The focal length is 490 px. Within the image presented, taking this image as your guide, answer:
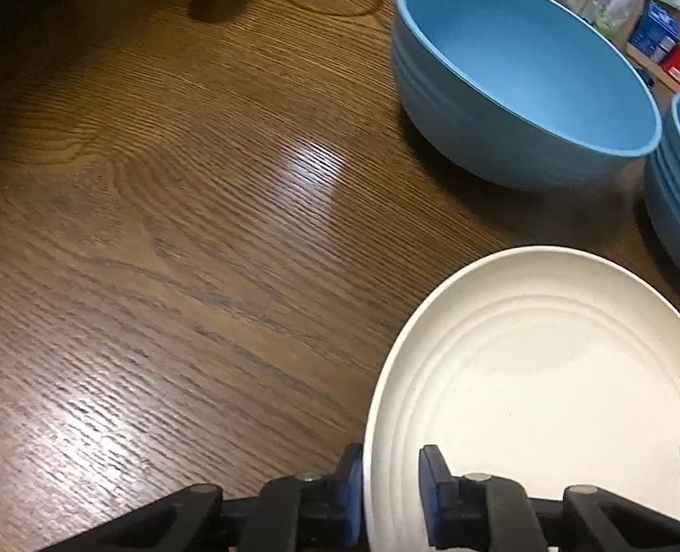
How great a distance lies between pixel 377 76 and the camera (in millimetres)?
276

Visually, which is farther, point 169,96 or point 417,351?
point 169,96

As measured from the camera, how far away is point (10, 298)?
0.552ft

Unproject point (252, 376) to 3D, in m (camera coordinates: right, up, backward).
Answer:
(-0.033, -0.036, -0.175)

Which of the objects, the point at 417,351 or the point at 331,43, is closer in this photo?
the point at 417,351

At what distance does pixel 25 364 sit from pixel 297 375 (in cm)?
11.0

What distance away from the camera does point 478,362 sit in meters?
0.183

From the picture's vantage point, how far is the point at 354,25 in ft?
0.988

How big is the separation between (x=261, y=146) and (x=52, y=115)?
0.119 m

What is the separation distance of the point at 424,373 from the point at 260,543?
11.0 centimetres

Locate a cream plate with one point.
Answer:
[553, 385]

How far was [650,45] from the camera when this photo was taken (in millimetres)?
1356

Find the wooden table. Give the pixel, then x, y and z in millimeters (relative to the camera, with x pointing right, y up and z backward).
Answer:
(138, 229), at (-86, 21, -195)

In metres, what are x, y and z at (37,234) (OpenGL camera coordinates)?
(-0.134, 0.022, -0.184)

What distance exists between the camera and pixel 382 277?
207 millimetres

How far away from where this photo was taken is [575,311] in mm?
199

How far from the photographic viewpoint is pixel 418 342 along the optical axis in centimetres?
17.0

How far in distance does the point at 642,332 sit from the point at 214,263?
0.197 metres

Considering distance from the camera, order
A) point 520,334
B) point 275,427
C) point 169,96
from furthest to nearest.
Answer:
point 169,96
point 520,334
point 275,427
